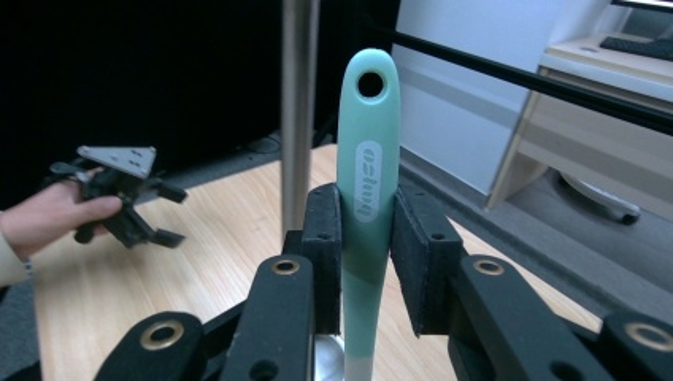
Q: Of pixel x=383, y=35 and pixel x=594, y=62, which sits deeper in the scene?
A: pixel x=383, y=35
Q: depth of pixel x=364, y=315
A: 13 cm
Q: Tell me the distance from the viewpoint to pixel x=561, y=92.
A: 97 cm
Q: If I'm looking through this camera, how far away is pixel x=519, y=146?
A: 147 cm
